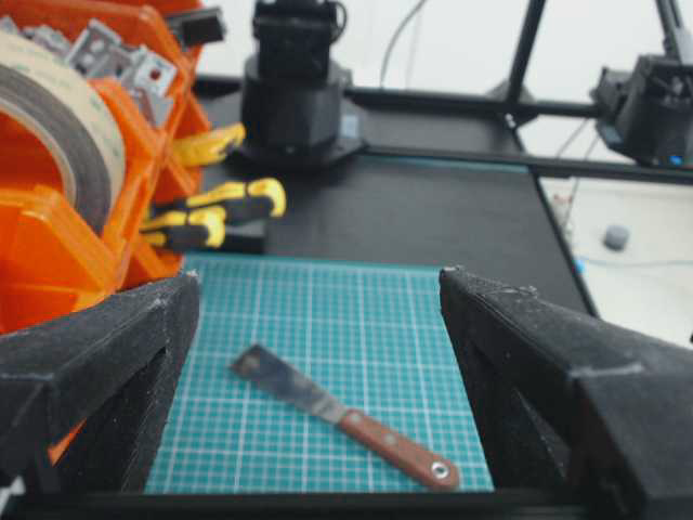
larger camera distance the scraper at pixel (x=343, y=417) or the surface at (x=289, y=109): surface at (x=289, y=109)
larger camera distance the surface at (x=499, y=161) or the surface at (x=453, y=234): surface at (x=499, y=161)
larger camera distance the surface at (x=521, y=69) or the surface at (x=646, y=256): surface at (x=646, y=256)
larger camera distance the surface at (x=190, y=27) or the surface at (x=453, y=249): surface at (x=453, y=249)
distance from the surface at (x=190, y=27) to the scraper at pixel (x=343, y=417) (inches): 13
